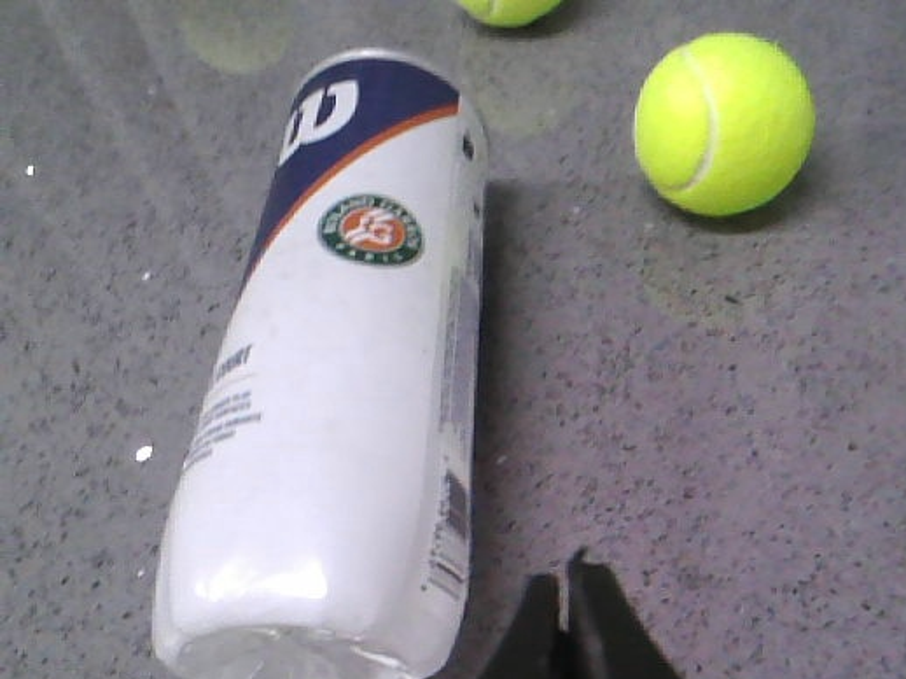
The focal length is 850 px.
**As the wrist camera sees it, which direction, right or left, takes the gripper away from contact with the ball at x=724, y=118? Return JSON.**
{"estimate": "left"}

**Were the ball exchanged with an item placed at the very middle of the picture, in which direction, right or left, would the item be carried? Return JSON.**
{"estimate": "right"}

